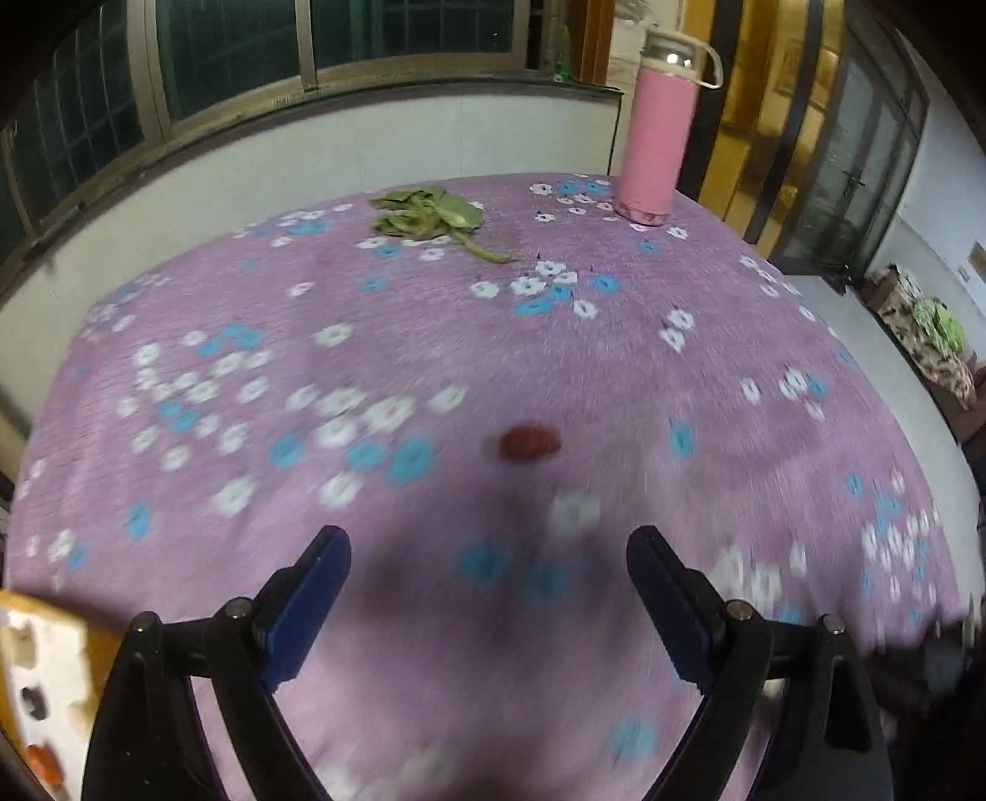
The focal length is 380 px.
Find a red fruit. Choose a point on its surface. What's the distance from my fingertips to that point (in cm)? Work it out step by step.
Where the fingertips would meet: at (486, 522), depth ≈ 13.1 cm
Red fruit: at (529, 441), depth ≈ 18.4 cm
Forward = object depth − fingertip depth = 18.4 − 13.1 = 5.3 cm
Right of the fingertips ≈ 2.1 cm
Down from the fingertips ≈ -2.6 cm
Straight-line distance = √(forward² + right² + down²) = √(5.3² + 2.1² + (-2.6)²) = 6.3 cm
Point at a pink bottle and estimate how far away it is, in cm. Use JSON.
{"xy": [657, 133], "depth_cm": 26.8}
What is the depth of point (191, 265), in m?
0.300
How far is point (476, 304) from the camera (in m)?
0.261
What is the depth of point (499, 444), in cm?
19.6
